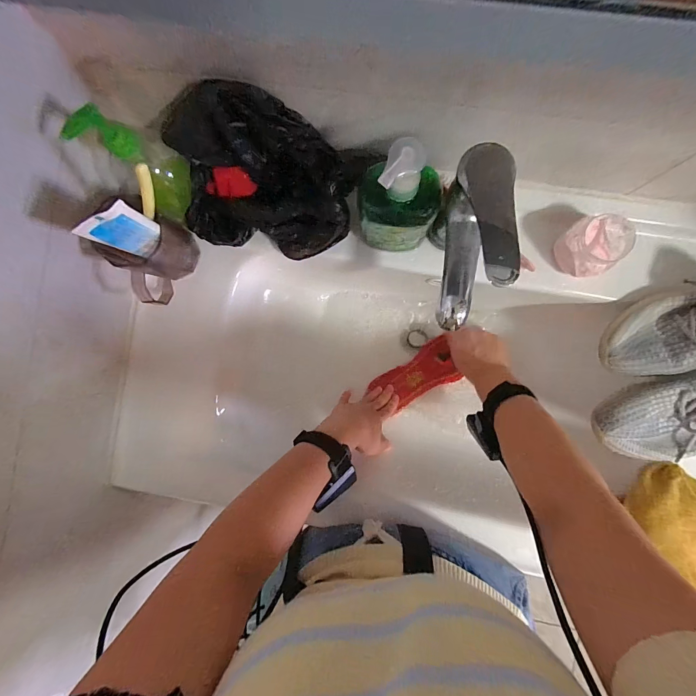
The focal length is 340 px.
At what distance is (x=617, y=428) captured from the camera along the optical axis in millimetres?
394

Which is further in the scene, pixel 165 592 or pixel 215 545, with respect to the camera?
pixel 215 545

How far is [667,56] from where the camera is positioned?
0.258 meters

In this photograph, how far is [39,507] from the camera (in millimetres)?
369

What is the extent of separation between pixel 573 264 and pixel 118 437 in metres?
0.628

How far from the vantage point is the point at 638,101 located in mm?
291

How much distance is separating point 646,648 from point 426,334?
1.416ft

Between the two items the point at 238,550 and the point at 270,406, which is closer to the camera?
the point at 238,550

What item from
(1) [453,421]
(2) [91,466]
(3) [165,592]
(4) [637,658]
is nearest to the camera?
(4) [637,658]

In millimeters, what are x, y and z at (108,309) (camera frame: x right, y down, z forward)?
(-298, -48, 418)

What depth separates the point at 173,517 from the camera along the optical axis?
546mm

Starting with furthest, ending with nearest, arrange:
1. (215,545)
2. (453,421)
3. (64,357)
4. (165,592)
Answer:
(453,421), (64,357), (215,545), (165,592)

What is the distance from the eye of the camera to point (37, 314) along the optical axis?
0.332 m

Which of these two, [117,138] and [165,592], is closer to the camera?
[165,592]

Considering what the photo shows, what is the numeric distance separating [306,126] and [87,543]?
566mm

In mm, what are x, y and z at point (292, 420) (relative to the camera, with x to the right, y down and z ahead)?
(-86, 113, 524)

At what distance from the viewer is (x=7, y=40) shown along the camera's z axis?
26.6cm

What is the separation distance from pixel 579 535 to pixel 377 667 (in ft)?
0.629

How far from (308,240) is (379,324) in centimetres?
19.8

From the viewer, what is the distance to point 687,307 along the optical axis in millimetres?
385

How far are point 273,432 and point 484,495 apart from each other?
316 millimetres

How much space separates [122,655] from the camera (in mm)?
207

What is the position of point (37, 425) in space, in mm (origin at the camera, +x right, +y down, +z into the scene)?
(-324, 81, 351)
